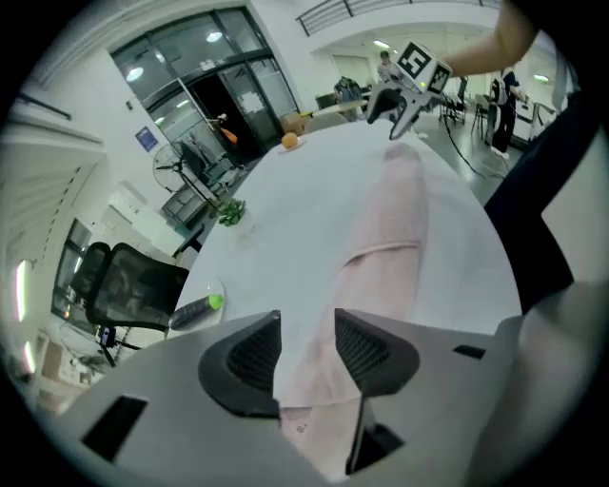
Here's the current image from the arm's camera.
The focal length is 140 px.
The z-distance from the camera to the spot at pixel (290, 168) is 0.454 metres.
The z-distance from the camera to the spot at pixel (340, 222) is 0.251 metres.
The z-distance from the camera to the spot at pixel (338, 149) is 0.427 metres.
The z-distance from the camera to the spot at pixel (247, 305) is 0.218 metres.
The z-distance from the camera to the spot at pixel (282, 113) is 3.132 metres.
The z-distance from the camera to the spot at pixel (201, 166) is 2.333 metres.
